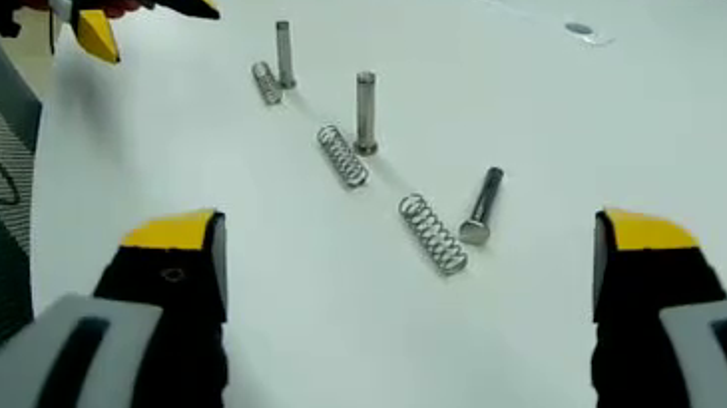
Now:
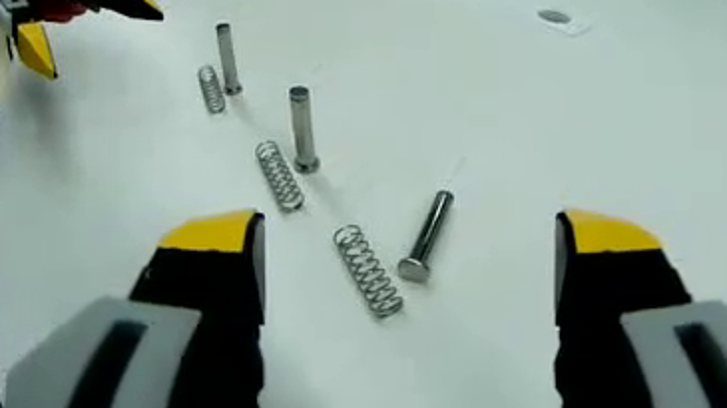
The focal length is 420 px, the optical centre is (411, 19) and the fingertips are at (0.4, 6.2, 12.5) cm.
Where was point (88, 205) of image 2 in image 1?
[140, 190]
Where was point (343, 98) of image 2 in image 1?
[393, 94]
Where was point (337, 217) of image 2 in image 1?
[399, 191]
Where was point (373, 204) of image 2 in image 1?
[429, 181]
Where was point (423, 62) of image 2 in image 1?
[463, 65]
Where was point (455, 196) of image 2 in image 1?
[504, 174]
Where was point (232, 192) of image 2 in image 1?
[290, 173]
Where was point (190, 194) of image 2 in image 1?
[248, 176]
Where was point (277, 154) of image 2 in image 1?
[339, 137]
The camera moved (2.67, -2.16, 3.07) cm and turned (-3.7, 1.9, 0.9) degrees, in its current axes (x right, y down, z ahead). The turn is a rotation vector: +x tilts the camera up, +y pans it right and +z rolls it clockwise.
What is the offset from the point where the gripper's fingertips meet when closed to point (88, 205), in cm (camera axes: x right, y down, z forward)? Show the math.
Same point in image 1: (140, 190)
Lens distortion: too large to triangulate
Estimated depth: about 18.2 cm
Right of the camera: about -19.8 cm
Down from the camera: about 11.5 cm
Offset = (right, down, depth) - fingertips = (-19.8, 11.5, 18.2) - (0.4, 6.2, 12.5) = (-20.2, 5.3, 5.7) cm
If I closed now, would that point be between the fingertips? no
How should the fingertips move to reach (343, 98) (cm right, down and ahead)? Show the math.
Same point in image 1: (393, 94)
Lens distortion: small
Without the rotation = (393, 94) rotated by (3.7, -1.9, -0.9) degrees = (380, 67)
Disparity in x = 380 - 343 = 37 px
Pixels from centre = 380 - 411 = -31 px
Depth = (focal length * move right - pixels from centre * move ahead) / disparity = (420 * 2.67 - (-31) * 3.07) / 37 = (1121.4 - (-95.17)) / 37 = 1216.57 / 37 = 32.9 cm
Right of the camera = (x - centre x) * depth / focal length = (343 - 411) * 32.9 / 420 = -5.3 cm
Down from the camera = (y - centre y) * depth / focal length = (98 - 19) * 32.9 / 420 = 6.2 cm
Offset = (right, down, depth) - fingertips = (-5.3, 6.2, 32.9) - (0.4, 6.2, 12.5) = (-5.7, 0.0, 20.4) cm
If I closed now, would that point be between the fingertips? no
